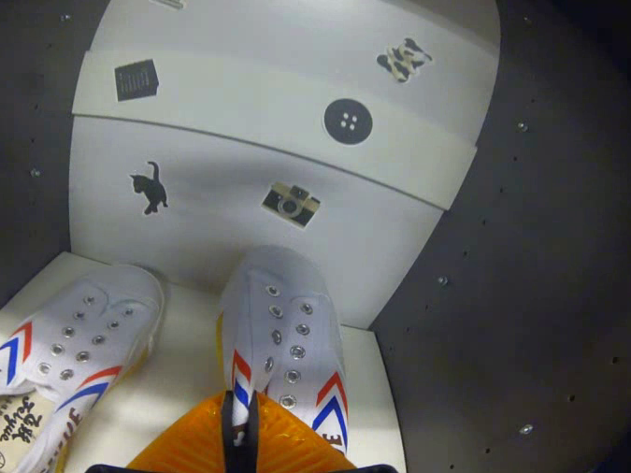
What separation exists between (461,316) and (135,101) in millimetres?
311

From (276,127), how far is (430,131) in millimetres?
124

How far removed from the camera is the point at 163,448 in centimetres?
7.1

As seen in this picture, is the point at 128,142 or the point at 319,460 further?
the point at 128,142

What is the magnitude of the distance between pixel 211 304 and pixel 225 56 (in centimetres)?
24.6

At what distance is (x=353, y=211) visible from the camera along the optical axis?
0.837ft

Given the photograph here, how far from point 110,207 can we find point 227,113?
0.472ft

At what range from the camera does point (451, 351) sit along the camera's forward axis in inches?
7.52

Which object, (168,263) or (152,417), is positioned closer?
(152,417)

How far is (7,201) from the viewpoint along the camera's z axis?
0.450 feet

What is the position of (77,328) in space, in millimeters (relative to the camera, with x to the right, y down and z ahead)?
(-148, 64, 142)

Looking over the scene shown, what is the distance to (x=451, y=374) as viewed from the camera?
17.9cm

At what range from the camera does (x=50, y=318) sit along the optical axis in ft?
0.448

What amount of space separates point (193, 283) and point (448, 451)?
275mm

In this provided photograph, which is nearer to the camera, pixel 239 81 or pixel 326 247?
pixel 239 81

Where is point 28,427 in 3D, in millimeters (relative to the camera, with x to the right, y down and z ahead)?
(-149, 117, 75)

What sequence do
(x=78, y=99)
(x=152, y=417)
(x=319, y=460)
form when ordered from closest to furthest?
(x=319, y=460)
(x=152, y=417)
(x=78, y=99)

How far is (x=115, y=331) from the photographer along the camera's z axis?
0.156m

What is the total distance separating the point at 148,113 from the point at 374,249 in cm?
23.2

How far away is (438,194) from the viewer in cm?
25.0

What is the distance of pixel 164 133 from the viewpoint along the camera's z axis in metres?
0.211

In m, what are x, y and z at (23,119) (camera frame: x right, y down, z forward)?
(-0.194, -0.110, 0.127)

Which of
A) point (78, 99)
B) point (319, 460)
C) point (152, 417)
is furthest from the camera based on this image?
point (78, 99)
